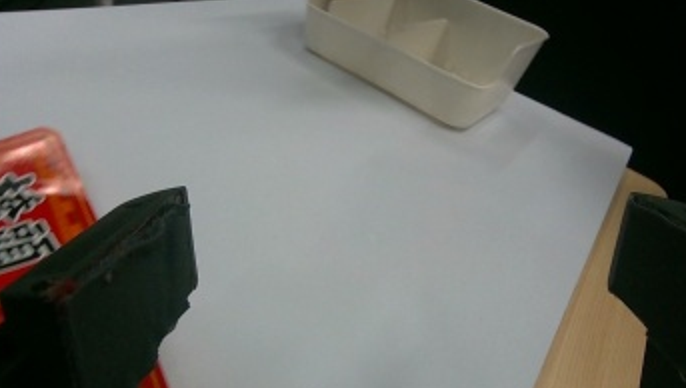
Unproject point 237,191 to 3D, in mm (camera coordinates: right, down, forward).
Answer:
(-67, -2, 280)

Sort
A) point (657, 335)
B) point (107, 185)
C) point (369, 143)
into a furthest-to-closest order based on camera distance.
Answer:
point (369, 143) → point (107, 185) → point (657, 335)

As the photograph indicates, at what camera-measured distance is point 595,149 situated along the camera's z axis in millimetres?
472

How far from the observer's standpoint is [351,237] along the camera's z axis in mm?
272

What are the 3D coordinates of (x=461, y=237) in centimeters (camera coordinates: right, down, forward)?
(8.1, 3.0, 29.6)

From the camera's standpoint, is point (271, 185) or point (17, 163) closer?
point (17, 163)

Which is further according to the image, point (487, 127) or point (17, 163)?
point (487, 127)

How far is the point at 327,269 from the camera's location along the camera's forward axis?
0.246 m

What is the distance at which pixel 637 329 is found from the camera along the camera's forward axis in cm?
27.2

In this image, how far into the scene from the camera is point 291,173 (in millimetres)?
307

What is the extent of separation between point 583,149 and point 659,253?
1.464ft

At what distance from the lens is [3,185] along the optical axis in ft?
0.732

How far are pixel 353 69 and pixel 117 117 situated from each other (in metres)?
0.236

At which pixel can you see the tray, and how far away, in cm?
(429, 47), 49.8 cm

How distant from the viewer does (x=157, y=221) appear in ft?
0.256

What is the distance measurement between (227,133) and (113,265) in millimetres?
273

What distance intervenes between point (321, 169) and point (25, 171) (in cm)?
17.3

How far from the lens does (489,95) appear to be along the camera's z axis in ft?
1.305
